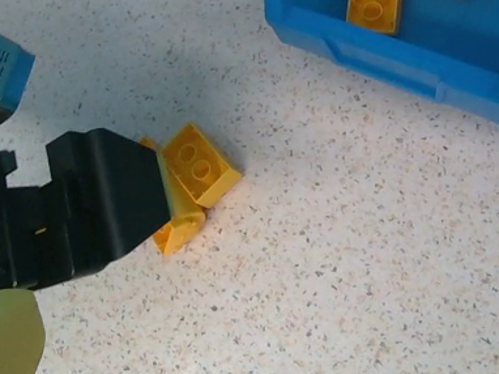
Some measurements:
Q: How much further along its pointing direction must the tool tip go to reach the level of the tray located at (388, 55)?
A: Approximately 198 millimeters.
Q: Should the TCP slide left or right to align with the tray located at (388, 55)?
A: Right.
